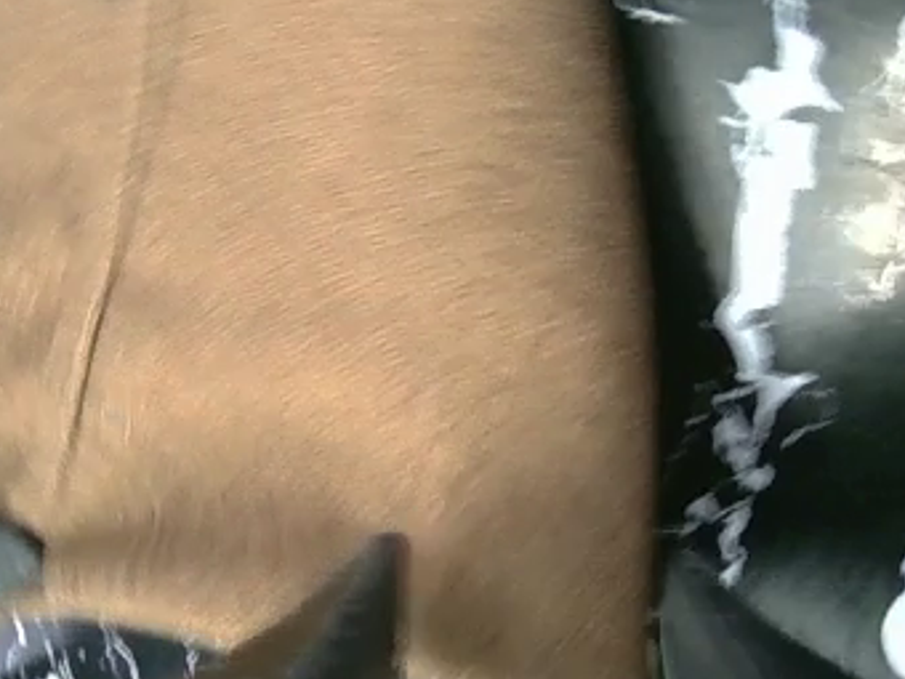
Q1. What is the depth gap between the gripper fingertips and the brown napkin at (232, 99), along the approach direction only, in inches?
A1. 3.0 in

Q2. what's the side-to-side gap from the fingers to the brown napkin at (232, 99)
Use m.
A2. left 0.049 m

